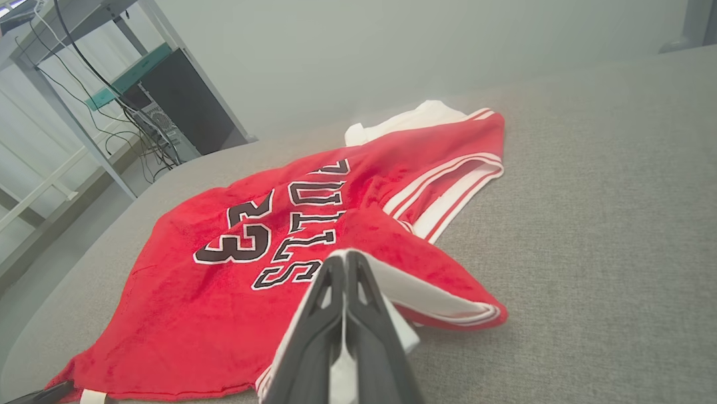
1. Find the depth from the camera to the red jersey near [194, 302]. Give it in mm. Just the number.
302
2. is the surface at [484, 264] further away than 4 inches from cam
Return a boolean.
true
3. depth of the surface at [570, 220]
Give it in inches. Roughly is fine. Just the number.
9
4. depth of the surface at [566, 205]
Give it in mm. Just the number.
229
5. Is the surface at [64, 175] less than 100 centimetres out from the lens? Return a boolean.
false
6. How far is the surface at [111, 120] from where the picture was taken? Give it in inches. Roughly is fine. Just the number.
65
